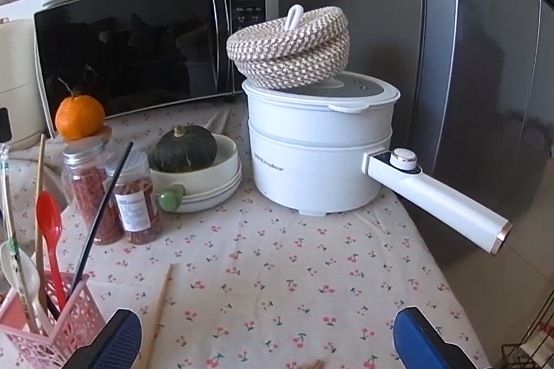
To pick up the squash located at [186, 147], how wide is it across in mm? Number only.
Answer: 104
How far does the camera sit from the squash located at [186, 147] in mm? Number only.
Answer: 455
